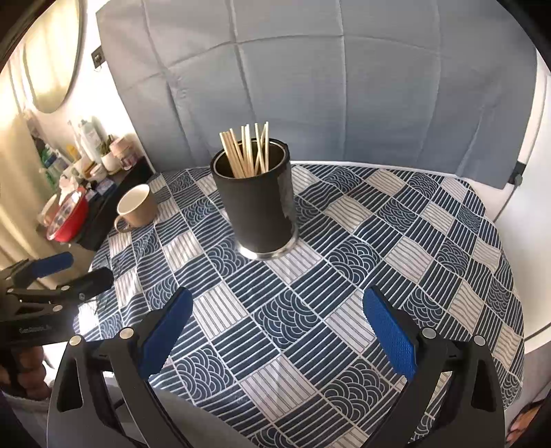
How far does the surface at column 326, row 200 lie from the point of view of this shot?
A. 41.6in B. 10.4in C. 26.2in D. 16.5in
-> D
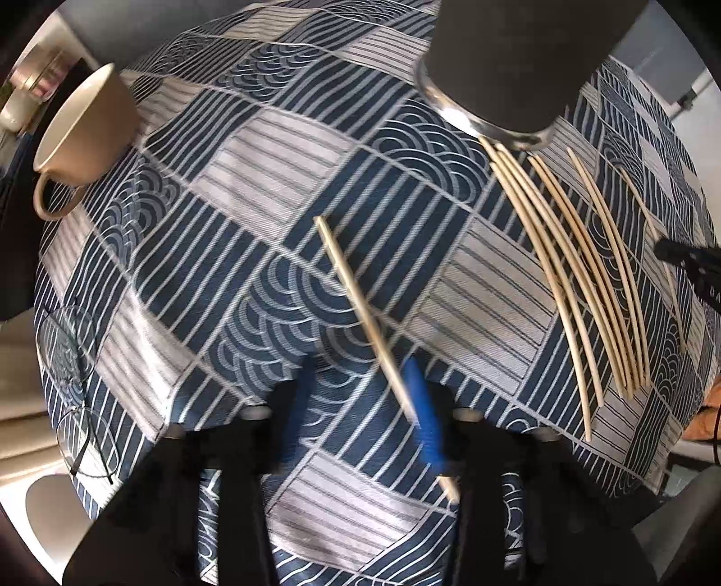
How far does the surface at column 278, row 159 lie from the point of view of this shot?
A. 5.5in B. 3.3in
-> A
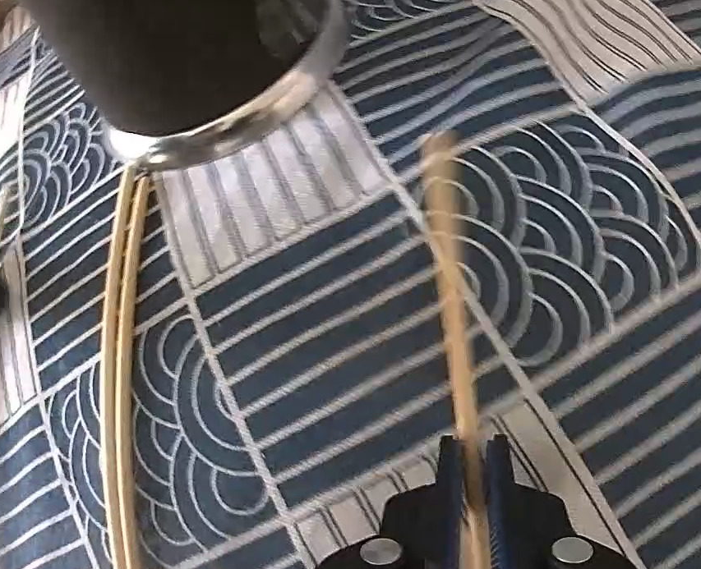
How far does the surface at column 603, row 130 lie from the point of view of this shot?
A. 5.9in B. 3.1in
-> A
